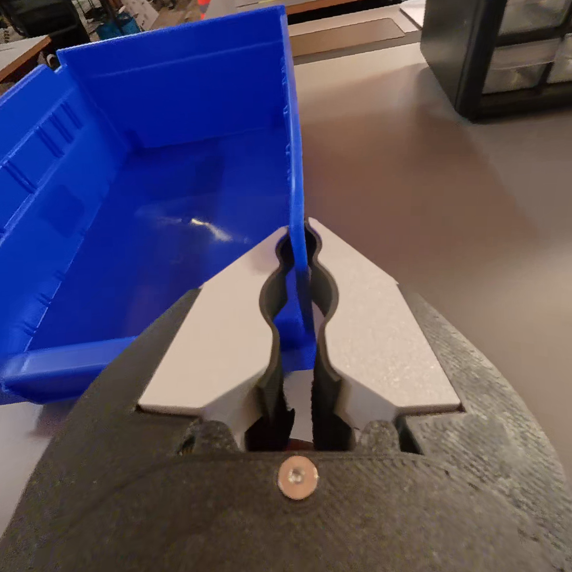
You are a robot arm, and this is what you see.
- the surface at (482, 225) further from lens than the surface at (352, 4)
- no
- Verify: the surface at (297, 337) has smaller depth from the camera than the surface at (107, 33).
- yes
- How far is the surface at (396, 271) from me, looking through this camera?
- 21.0 centimeters
- Between the surface at (107, 33) and the surface at (97, 357), how far is it?
- 443.1 centimeters
- Is the surface at (97, 357) farther from the camera than the surface at (355, 17), or is it the other way around?
- the surface at (355, 17)
- What is the true 3D distance from the surface at (396, 271) to the surface at (352, 4)?
- 176.0 centimeters
